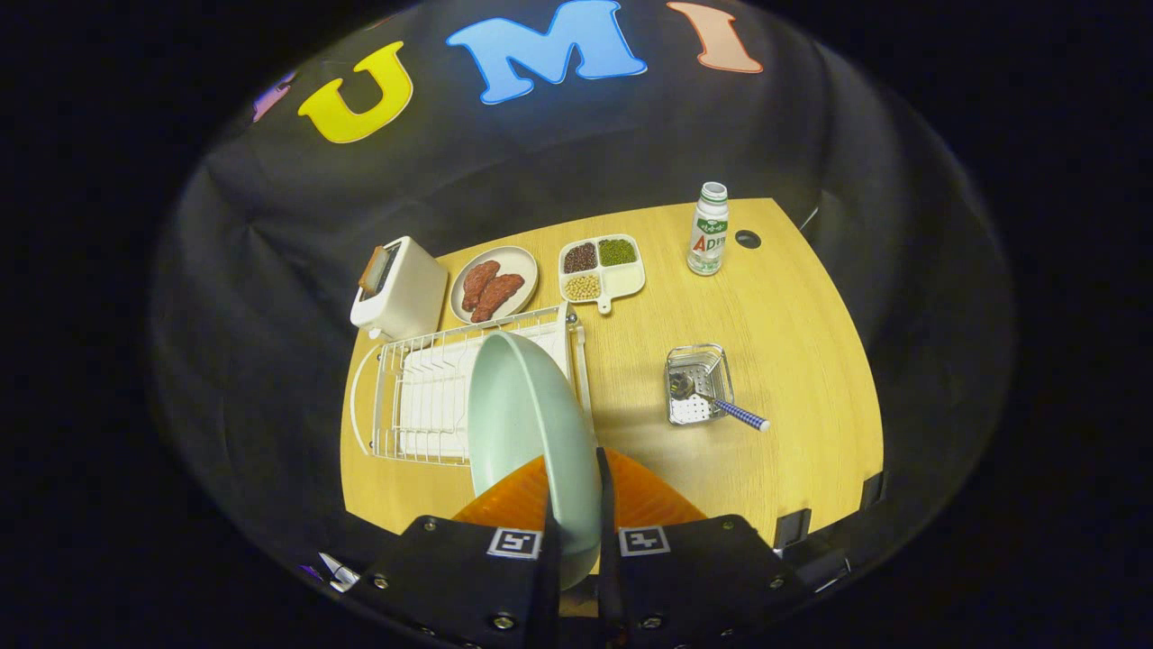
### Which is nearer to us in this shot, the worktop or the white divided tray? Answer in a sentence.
Weighing the worktop against the white divided tray for camera distance, the nearer is the worktop.

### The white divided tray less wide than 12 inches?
yes

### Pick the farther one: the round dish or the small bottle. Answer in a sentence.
Between the round dish and the small bottle, the greater distance from the camera belongs to the round dish.

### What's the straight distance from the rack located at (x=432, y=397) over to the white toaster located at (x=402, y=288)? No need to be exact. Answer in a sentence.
The straight-line distance between the rack and the white toaster is 10 inches.

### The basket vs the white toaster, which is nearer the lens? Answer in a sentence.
The nearer to the camera, of the basket and the white toaster, is the basket.

